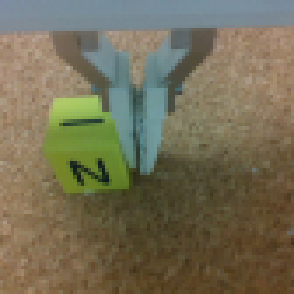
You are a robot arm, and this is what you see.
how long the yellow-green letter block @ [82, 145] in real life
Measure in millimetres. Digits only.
43
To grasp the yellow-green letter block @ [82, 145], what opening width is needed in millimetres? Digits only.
29
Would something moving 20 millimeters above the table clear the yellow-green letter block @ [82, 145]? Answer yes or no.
no
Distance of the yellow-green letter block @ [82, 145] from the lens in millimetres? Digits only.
152
